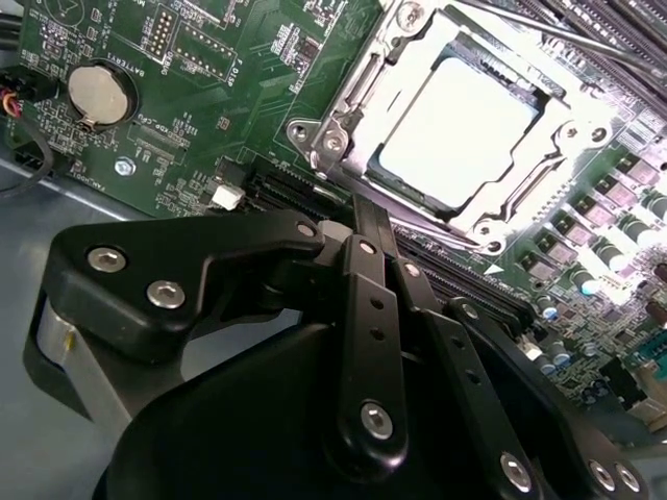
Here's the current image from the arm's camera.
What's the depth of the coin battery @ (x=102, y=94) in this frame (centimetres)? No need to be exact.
14
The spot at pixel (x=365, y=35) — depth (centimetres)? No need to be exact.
14
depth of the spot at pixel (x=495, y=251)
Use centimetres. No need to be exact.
18
